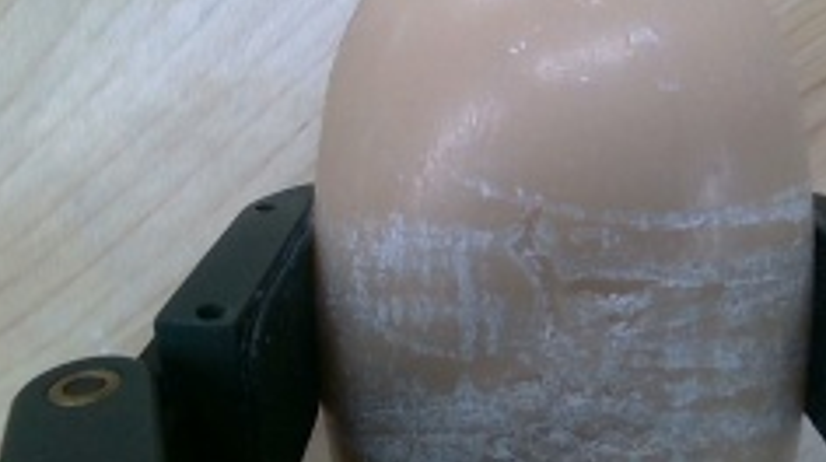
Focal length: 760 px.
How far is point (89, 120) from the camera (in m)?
0.117
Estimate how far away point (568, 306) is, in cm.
6.7
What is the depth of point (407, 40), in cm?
6.9
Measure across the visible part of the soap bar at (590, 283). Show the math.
Physical span: about 4.8 cm
Opposite edges: (320, 283), (806, 283)
Span in pixels = 806 - 320 = 486 px
